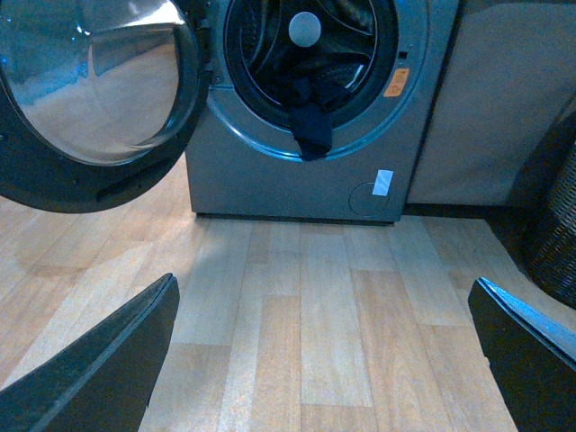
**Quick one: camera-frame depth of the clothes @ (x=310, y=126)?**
Roughly 93.0 centimeters

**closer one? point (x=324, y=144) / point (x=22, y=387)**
Point (x=22, y=387)

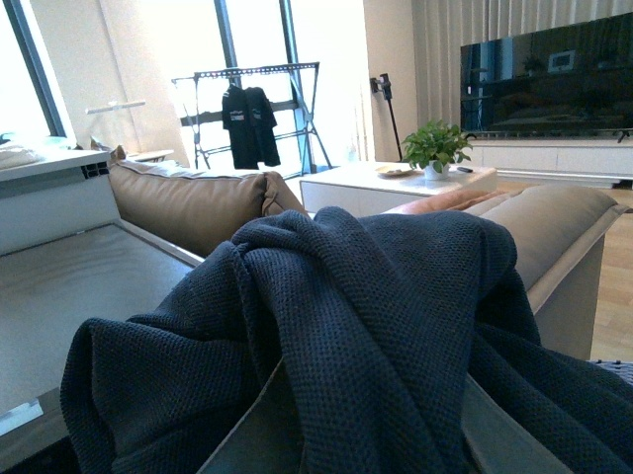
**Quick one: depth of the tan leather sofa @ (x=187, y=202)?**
Roughly 78.3 centimeters

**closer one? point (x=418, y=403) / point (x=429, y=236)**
Point (x=418, y=403)

